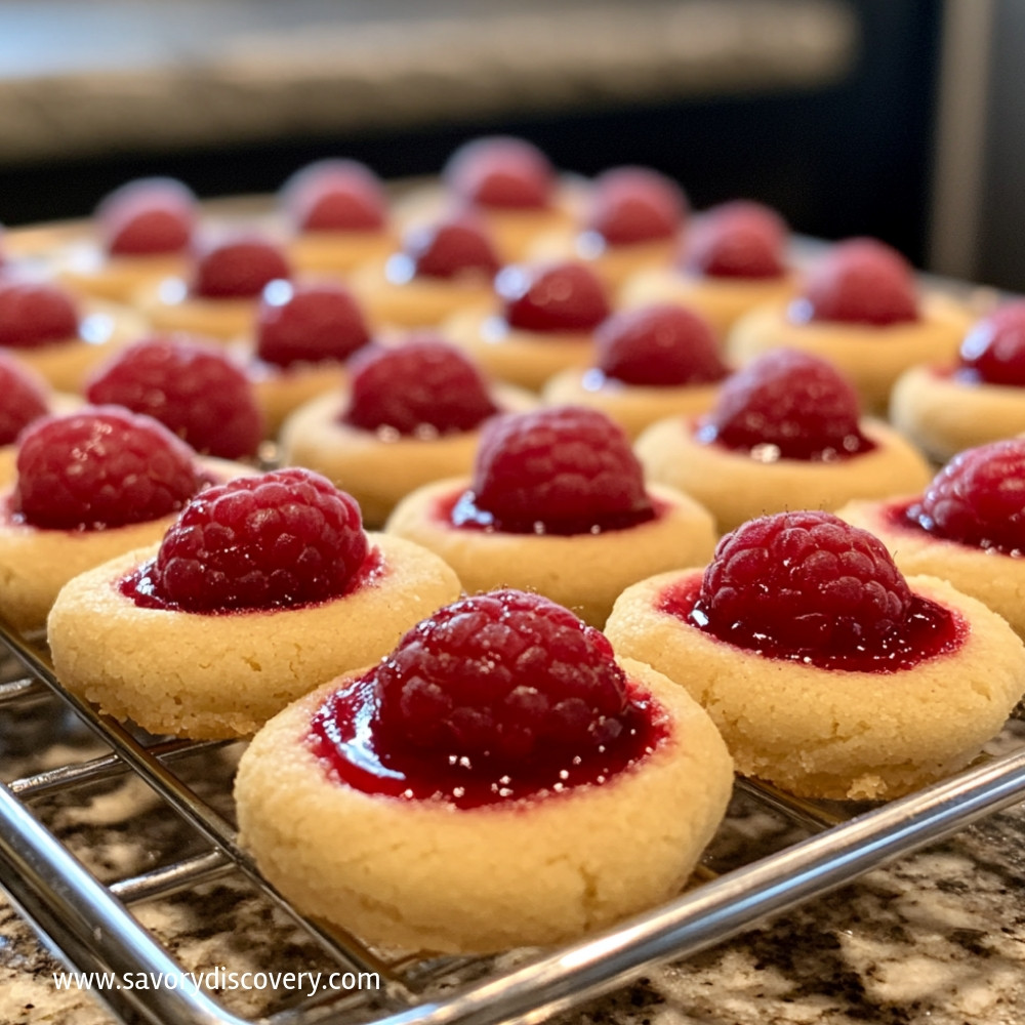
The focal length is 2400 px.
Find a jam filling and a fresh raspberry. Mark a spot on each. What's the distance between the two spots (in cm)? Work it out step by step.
Jam filling: pixel (457, 773), depth ≈ 20.3 cm
Fresh raspberry: pixel (501, 685), depth ≈ 20.2 cm
Gap across the image ≈ 0.8 cm
Depth gap = 20.3 - 20.2 = 0.1 cm
Total distance = sqrt(gap across the image^2 + depth gap^2) = sqrt(0.8^2 + 0.1^2) = 0.8 cm
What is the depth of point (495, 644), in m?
0.20
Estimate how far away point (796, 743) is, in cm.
22.2
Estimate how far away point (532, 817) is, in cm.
19.8
